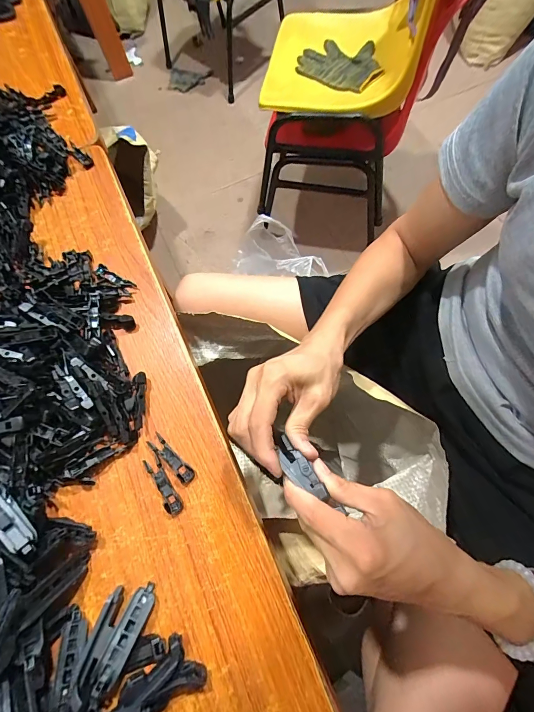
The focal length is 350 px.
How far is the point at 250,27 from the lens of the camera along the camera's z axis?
4.898 feet

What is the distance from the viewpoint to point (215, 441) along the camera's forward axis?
329 mm

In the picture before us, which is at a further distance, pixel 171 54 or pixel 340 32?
pixel 171 54

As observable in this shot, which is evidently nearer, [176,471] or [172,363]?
[176,471]

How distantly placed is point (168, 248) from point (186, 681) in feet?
3.650

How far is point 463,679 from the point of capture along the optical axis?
12.29 inches

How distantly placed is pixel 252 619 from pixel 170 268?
3.274 ft

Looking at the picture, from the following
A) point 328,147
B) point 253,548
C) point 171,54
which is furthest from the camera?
point 171,54

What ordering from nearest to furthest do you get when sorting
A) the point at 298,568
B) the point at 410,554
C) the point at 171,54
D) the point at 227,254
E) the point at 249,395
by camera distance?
the point at 410,554 → the point at 249,395 → the point at 298,568 → the point at 227,254 → the point at 171,54

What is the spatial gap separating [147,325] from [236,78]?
168.6 cm

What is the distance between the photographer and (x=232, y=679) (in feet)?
0.878

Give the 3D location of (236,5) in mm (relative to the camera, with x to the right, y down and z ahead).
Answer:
(-117, -1344, 1335)

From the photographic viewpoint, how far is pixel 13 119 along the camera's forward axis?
1.536 feet

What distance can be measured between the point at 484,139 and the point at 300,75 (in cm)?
77.7

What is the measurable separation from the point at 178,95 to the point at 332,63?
36.11 inches

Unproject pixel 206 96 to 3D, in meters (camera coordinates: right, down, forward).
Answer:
(-0.258, -1.111, 1.491)

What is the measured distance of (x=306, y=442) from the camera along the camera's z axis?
0.256 metres

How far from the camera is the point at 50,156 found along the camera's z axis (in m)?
0.444

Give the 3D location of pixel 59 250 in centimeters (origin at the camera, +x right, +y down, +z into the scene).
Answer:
(-24.5, -12.5, 41.2)

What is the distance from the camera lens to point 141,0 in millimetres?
1688

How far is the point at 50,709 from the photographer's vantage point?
25.1 centimetres

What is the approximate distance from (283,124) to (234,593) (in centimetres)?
90.6
